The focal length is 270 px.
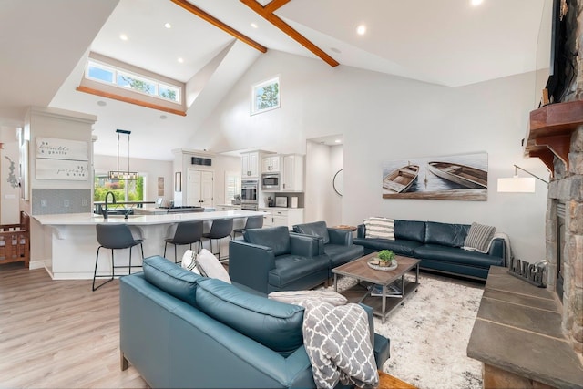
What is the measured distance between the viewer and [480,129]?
4332 millimetres

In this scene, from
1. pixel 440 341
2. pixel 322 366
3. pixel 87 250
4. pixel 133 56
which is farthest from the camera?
pixel 133 56

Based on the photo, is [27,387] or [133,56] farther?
[133,56]

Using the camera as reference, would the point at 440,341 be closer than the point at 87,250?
Yes

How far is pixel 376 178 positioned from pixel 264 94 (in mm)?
4190

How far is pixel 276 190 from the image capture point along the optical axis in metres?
6.82

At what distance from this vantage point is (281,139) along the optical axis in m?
7.12

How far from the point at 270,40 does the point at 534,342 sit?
22.4 ft

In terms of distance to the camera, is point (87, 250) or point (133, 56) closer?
point (87, 250)

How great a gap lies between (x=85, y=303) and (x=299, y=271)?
244 cm

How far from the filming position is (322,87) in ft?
20.7

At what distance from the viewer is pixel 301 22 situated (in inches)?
155

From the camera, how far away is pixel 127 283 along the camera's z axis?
1.78 m

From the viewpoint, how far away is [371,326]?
148cm

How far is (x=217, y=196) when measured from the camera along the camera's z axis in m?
9.04

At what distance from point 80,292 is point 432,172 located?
5608mm

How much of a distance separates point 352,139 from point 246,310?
514cm

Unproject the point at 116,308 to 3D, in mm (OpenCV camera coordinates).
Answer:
(-1908, 1239, 2887)

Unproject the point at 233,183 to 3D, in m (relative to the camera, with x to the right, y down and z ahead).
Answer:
(-2.09, -0.40, 9.61)

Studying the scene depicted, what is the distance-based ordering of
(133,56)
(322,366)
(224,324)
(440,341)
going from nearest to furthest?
1. (322,366)
2. (224,324)
3. (440,341)
4. (133,56)

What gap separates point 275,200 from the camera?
727 centimetres

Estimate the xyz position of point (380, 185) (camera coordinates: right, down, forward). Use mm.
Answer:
(1814, -186, 5418)

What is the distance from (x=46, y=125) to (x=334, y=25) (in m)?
4.89
